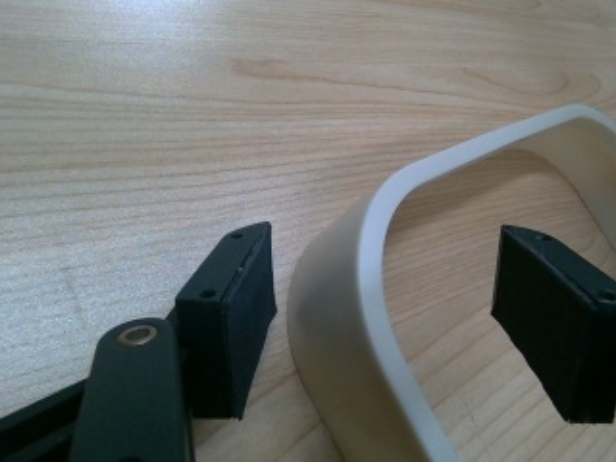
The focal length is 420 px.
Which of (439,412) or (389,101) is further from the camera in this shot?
(389,101)

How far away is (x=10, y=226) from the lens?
9.3 cm

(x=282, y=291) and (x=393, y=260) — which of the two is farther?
(x=393, y=260)

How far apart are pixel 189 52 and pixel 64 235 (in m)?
0.066

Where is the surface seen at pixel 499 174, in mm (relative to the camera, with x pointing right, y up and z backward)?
(83, 25, -173)

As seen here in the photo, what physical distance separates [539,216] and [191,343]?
6.35 inches

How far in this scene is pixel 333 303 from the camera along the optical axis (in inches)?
3.10

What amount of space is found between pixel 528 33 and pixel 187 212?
0.780 feet

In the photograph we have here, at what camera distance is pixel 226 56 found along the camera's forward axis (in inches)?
5.31

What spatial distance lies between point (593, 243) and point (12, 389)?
21.5 centimetres

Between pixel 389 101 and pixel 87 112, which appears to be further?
pixel 389 101

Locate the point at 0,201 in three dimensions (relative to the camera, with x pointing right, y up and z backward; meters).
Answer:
(-0.064, 0.006, -0.094)

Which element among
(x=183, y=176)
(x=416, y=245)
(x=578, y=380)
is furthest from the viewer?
(x=416, y=245)

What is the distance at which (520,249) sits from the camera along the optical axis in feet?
0.272

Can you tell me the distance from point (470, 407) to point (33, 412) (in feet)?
0.357

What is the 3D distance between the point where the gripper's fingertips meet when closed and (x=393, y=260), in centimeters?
2.0

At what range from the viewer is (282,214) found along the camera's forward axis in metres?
0.121

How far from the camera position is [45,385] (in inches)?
3.34

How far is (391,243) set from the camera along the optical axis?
133 millimetres

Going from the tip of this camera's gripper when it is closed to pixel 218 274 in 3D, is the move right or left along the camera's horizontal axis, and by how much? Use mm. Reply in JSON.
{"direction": "left", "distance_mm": 36}

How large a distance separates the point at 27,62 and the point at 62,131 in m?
0.020

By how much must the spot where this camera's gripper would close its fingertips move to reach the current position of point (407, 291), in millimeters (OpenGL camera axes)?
(10, -11, -16)

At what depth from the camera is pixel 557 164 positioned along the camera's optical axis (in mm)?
193

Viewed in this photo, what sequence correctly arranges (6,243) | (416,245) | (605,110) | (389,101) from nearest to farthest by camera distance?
1. (6,243)
2. (416,245)
3. (389,101)
4. (605,110)

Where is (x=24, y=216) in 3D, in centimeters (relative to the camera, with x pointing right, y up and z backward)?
(-6.0, 0.3, -9.5)

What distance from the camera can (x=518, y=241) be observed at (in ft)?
0.275

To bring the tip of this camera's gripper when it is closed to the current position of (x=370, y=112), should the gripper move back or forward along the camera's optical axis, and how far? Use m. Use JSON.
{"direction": "forward", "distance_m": 0.041}
